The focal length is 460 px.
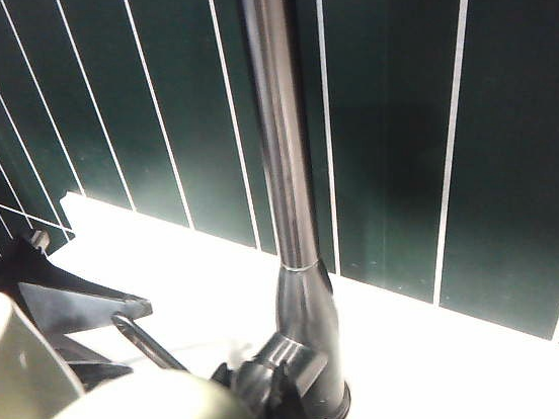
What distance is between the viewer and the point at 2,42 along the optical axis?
1.493ft

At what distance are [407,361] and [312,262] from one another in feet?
0.54

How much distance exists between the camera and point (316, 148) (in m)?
0.32

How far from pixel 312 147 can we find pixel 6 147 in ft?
1.42

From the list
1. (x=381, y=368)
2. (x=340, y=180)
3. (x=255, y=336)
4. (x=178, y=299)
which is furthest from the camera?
(x=178, y=299)

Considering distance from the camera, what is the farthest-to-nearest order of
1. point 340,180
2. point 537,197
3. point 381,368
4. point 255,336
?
point 255,336, point 381,368, point 340,180, point 537,197

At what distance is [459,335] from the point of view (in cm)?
32.5

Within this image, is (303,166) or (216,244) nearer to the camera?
(303,166)

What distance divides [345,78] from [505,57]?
0.292 feet

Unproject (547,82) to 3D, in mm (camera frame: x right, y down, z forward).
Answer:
(129, -61, 216)

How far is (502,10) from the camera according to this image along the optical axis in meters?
0.21

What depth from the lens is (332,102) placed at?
0.29 m

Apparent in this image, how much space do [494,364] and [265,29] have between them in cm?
27.6

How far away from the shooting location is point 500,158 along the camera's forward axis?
0.25 meters

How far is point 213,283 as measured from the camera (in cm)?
45.2

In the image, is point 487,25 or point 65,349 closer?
point 487,25

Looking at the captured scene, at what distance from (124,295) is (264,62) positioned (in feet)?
0.49

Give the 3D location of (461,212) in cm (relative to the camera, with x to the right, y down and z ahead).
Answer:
(11.3, 0.2, 28.2)

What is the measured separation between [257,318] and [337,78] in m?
0.24

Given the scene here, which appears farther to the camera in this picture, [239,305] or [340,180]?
[239,305]

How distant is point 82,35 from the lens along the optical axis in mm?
387

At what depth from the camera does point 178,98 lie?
36.5 cm

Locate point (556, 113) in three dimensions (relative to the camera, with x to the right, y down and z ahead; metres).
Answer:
(0.136, -0.047, 0.221)
